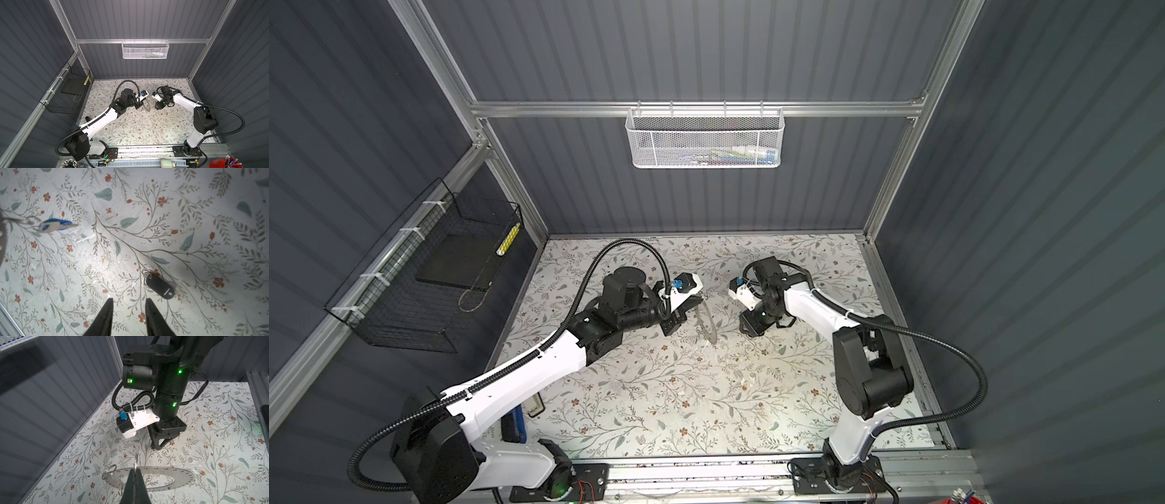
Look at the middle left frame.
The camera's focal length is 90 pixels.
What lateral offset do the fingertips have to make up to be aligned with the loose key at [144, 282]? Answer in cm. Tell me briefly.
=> 2.6 centimetres to the right.
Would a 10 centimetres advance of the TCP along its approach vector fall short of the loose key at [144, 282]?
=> No.
